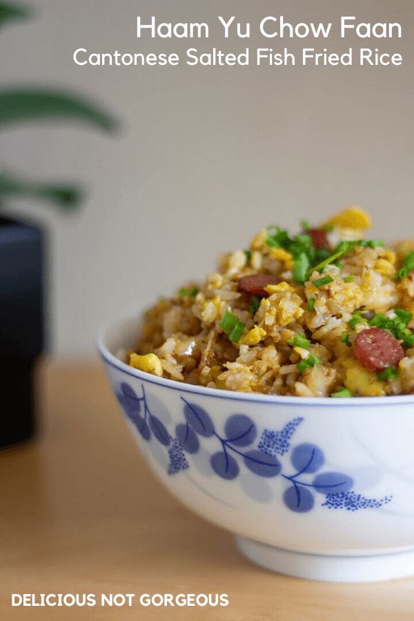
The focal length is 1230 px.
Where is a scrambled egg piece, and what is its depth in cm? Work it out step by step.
Position in the image: (350, 219)
Endpoints: (323, 222), (370, 219)
Size in the image = √((370 - 323)² + (222 - 219)²) = 47 px
True size ≈ 1.6 cm
Depth = focal length × true size / size in the image = 1230 × 1.6 / 47 = 41.9 cm
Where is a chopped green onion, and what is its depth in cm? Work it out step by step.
Position in the image: (327, 261)
Endpoints: (308, 274), (346, 250)
Size in the image = √((346 - 308)² + (274 - 250)²) = 45 px
True size ≈ 1.4 cm
Depth = focal length × true size / size in the image = 1230 × 1.4 / 45 = 38.3 cm
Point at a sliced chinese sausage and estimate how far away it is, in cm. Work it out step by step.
Position in the image: (377, 349)
Endpoints: (355, 340), (403, 357)
Size in the image = √((403 - 355)² + (357 - 340)²) = 51 px
True size ≈ 1.4 cm
Depth = focal length × true size / size in the image = 1230 × 1.4 / 51 = 33.8 cm
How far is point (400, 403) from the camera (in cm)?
32.7
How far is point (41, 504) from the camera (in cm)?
43.4
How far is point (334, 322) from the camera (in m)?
0.360
